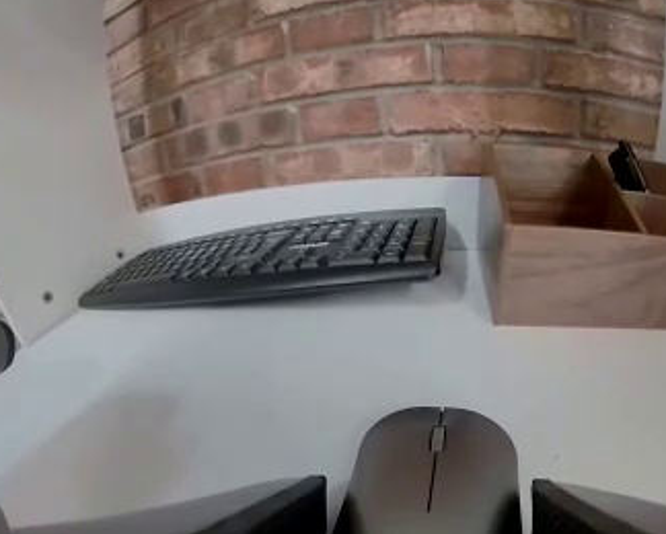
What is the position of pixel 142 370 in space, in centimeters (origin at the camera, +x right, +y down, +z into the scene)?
(-14.6, 7.1, 22.0)

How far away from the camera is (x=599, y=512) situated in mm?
38

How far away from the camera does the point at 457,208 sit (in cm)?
32.4

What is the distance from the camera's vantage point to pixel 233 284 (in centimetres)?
26.7

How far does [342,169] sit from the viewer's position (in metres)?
0.435

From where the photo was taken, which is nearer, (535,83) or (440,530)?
(440,530)

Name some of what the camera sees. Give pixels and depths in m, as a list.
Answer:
- computer mouse [426,526]: 0.063 m

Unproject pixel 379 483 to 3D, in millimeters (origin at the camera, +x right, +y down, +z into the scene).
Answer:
(12, 68, 83)

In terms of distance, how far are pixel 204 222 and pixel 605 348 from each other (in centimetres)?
48.0

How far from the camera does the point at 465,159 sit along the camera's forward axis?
0.374 meters

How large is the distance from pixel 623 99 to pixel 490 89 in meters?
0.177

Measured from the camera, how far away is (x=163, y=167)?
1.747 feet

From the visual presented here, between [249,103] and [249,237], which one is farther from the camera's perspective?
[249,103]

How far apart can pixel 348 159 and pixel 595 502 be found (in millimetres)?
436

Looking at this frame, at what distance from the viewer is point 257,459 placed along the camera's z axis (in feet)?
0.429

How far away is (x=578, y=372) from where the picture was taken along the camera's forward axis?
132mm

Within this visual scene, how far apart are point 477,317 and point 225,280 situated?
208mm

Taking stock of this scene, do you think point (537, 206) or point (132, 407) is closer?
point (132, 407)
